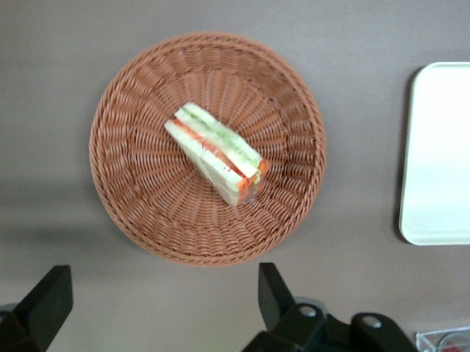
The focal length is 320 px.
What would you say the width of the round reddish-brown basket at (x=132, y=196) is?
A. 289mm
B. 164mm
A. 289mm
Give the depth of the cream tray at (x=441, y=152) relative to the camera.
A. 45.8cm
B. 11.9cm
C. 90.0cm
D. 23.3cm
A. 45.8cm
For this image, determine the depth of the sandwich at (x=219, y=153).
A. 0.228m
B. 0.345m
B. 0.345m
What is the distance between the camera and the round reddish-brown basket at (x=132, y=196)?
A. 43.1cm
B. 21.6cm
A. 43.1cm
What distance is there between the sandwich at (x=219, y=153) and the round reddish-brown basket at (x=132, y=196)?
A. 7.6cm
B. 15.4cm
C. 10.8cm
B. 15.4cm
